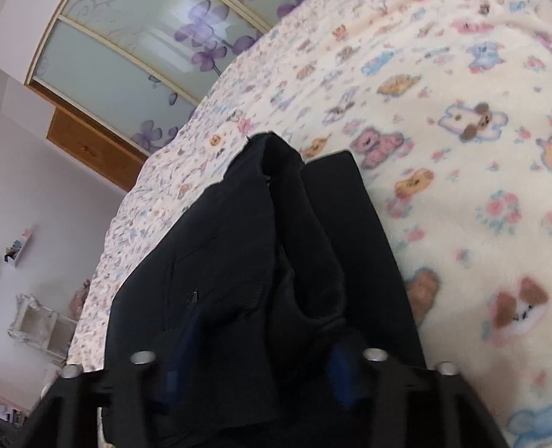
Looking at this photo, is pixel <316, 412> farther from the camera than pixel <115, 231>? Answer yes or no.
no
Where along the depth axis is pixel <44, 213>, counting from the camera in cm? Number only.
198.2
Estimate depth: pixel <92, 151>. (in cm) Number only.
265.4
